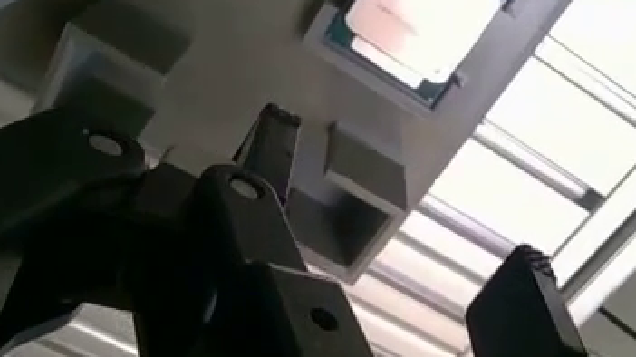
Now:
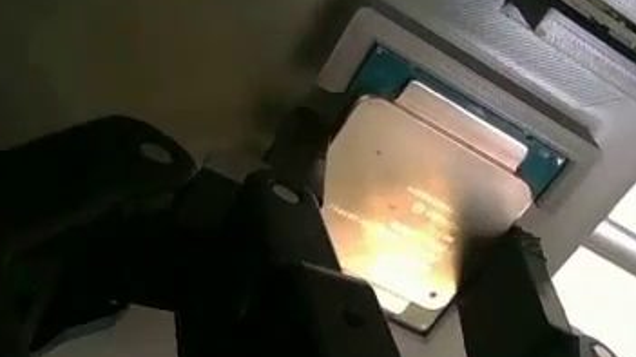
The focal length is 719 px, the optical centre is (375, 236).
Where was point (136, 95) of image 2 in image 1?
out of view
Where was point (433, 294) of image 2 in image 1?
[438, 65]
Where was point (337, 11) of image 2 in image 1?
out of view
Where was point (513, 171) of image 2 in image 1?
out of view
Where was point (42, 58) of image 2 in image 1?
out of view
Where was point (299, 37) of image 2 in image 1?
out of view
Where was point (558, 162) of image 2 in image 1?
out of view
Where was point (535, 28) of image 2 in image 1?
out of view
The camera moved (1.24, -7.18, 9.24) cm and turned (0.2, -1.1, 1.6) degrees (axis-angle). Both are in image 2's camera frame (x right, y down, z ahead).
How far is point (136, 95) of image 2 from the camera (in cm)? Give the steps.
Same point in image 1: out of view, so can't triangulate
Depth by eye ≈ 14.9 cm
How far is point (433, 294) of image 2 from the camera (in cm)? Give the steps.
Same point in image 1: (438, 65)
Lens distortion: small
Corrected for the turn = (438, 65) rotated by (-0.2, 1.1, -1.6) degrees = (447, 65)
Parallax in y = 65 - 294 = -229 px
Pixels from centre = 65 - 236 = -171 px
Depth = (focal length · move down - pixels from centre · move ahead) / parallax = (719 · (-7.18) - (-171) · 9.24) / (-229) = (-5162.42 - (-1580.04)) / (-229) = -3582.38 / (-229) = 15.6 cm
